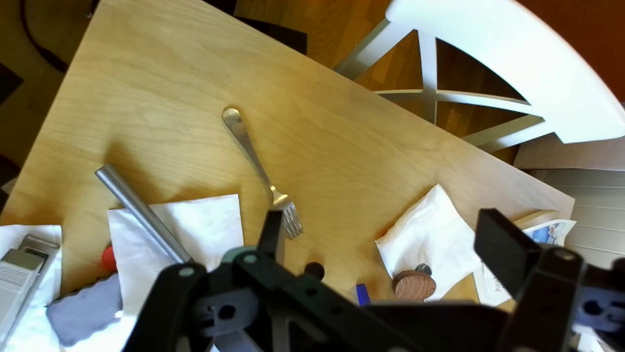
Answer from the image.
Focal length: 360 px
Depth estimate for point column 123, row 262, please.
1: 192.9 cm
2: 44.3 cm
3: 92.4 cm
2
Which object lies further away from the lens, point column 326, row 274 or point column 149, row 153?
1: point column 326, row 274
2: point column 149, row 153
1
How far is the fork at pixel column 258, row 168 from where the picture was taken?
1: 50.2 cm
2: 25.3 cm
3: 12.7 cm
1
